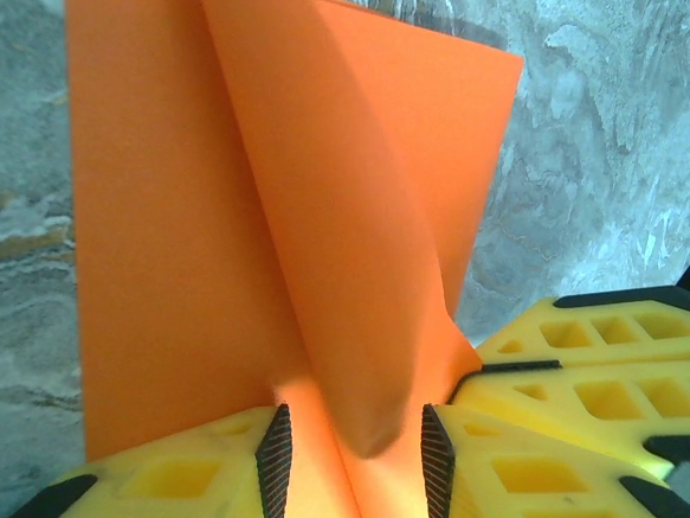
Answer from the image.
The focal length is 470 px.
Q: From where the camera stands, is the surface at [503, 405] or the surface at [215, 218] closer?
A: the surface at [215, 218]
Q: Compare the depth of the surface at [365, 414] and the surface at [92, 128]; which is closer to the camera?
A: the surface at [92, 128]
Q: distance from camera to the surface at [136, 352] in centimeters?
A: roughly 6.7 cm
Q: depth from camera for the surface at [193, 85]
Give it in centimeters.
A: roughly 6.0 cm
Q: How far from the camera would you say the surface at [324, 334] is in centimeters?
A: roughly 8.5 cm
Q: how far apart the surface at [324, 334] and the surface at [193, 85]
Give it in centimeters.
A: roughly 4.7 cm
